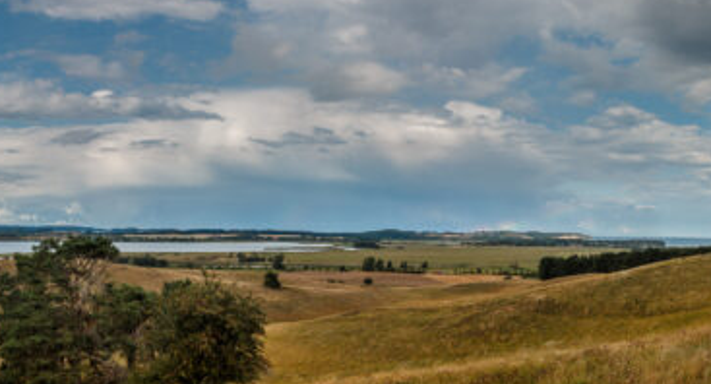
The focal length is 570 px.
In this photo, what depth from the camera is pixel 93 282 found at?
40776mm

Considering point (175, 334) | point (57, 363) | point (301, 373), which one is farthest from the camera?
point (301, 373)

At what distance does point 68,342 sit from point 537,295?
43.9 m

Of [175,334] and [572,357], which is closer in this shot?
[572,357]

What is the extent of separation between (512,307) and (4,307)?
44451 millimetres

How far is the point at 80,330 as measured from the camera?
38.1 meters

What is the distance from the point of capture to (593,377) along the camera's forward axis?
1070 centimetres

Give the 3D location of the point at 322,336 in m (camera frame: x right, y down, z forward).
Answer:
(-4.02, 16.43, 64.25)

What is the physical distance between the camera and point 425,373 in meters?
12.9

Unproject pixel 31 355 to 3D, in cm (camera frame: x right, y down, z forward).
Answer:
(-2173, 1109, 3501)

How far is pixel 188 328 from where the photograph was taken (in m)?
29.5

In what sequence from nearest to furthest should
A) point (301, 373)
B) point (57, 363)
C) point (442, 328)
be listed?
1. point (57, 363)
2. point (301, 373)
3. point (442, 328)

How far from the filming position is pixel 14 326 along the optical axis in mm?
34241

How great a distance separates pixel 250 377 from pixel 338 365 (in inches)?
836

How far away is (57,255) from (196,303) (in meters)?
17.3

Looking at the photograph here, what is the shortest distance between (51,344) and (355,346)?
30.3 m

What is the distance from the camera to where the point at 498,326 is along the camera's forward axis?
5271 centimetres

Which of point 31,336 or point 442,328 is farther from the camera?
point 442,328

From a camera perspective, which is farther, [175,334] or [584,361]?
[175,334]

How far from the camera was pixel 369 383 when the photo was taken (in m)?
12.2

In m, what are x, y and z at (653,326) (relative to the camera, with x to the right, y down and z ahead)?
(19.67, 9.27, 42.51)

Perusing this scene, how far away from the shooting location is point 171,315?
29838 millimetres

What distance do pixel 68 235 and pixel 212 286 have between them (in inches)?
706
